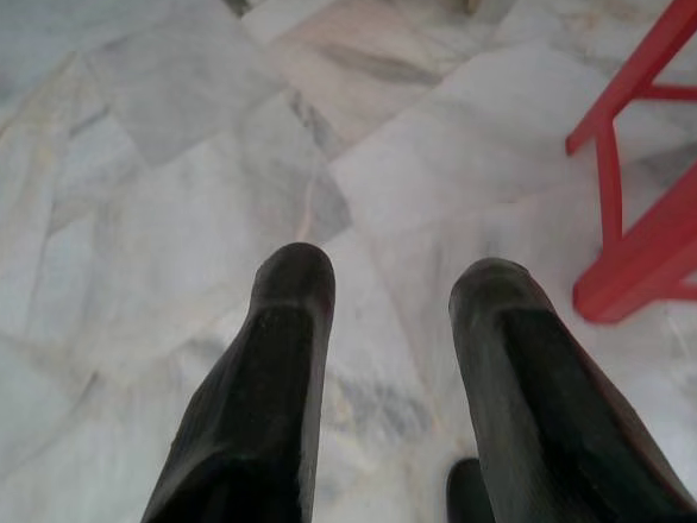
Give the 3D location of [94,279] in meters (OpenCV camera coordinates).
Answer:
(-0.446, 0.032, 0.844)

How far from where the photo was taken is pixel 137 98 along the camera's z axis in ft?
3.240

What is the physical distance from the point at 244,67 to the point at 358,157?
0.333 m

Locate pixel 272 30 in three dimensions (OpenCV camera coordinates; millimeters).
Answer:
(-162, -491, 1017)

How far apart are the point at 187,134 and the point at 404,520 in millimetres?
767

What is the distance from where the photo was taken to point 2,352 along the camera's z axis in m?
0.819

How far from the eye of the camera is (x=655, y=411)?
2.153 feet

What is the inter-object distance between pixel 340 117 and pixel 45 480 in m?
0.767

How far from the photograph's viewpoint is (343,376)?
717mm

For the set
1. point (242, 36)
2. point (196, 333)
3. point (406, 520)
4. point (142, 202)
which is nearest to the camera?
point (406, 520)

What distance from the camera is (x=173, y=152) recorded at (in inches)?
36.35

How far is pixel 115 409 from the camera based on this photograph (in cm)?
75.1

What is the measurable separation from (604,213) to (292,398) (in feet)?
2.347

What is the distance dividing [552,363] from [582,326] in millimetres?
725

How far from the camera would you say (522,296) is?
8.1cm

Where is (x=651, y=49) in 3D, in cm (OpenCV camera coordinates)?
(38.2, -26.8, 59.5)

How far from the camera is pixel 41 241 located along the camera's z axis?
88.7 cm

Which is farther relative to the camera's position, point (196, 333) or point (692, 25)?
point (196, 333)

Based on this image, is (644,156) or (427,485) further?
(644,156)

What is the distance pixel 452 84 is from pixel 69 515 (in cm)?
95.0

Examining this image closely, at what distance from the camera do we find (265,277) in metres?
0.094

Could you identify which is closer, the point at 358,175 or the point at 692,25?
the point at 692,25

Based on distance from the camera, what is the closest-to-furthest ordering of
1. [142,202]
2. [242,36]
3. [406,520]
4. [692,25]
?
1. [692,25]
2. [406,520]
3. [142,202]
4. [242,36]
